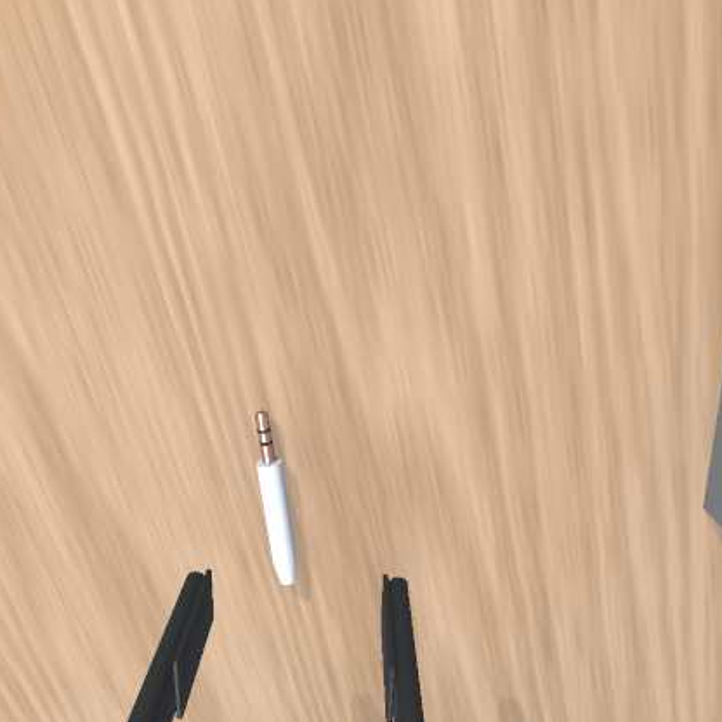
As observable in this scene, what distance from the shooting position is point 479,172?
152mm

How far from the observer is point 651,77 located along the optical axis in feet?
0.48

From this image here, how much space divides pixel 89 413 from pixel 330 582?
0.267 feet

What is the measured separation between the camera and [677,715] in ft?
0.66

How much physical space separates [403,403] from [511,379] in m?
0.03

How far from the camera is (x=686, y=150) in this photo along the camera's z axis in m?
0.15

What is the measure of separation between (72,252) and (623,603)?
178 mm

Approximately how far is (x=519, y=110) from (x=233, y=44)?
0.06 meters

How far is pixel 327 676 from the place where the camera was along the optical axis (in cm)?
19.7

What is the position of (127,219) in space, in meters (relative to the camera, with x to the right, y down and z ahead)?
(-0.055, -0.033, 0.155)

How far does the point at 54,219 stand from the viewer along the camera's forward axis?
0.15 metres

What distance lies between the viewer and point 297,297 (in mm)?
161

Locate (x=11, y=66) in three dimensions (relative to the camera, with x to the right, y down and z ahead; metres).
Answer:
(-0.076, -0.063, 0.145)

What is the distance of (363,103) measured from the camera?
0.485ft
